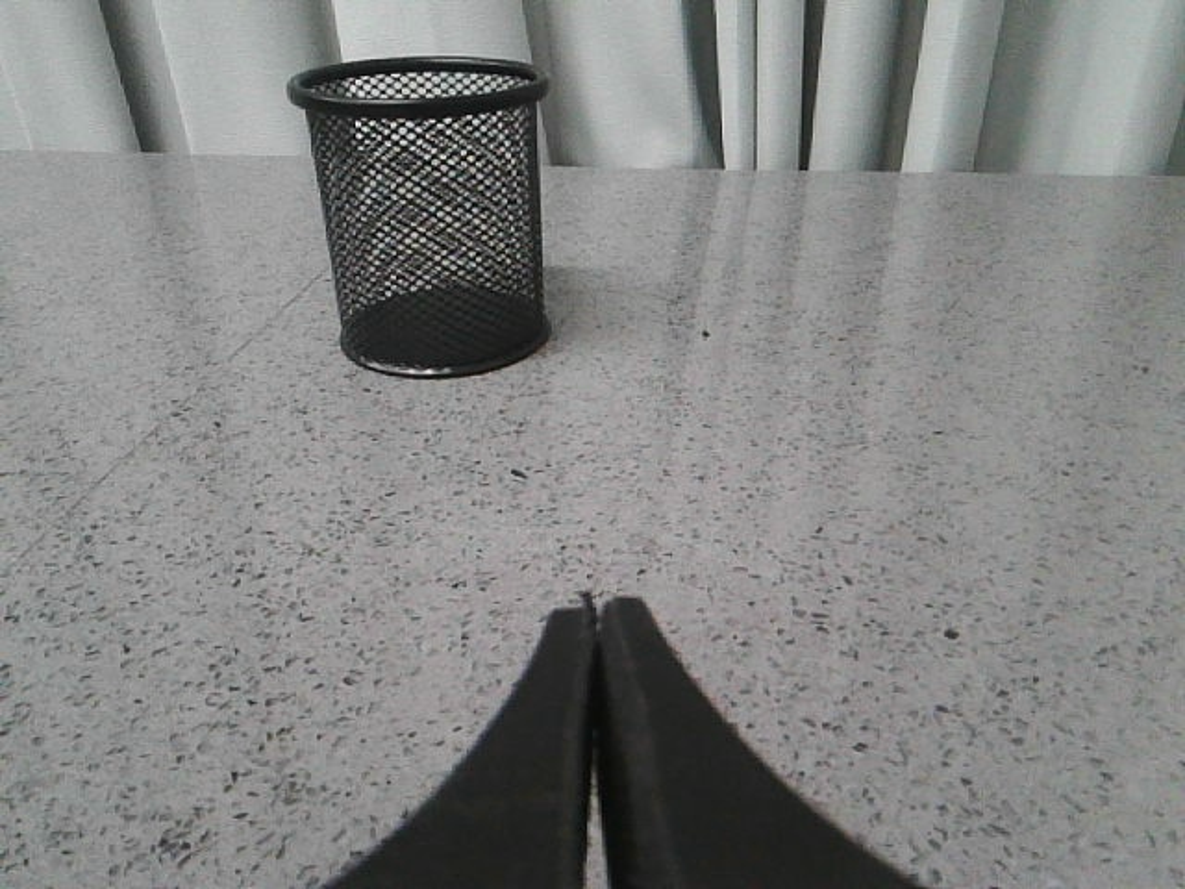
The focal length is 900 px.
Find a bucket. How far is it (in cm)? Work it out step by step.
Pixel: (426, 213)
Edge pixels: (322, 219), (540, 217)
Size in the image = √((540 - 322)² + (219 - 217)²) = 218 px
Physical size ≈ 7.8 cm
Distance from the camera = focal length · physical size / size in the image = 900 · 7.8 / 218 = 32.2 cm
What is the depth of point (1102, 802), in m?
0.173
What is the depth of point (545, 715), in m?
0.085
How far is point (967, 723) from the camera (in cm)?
19.0
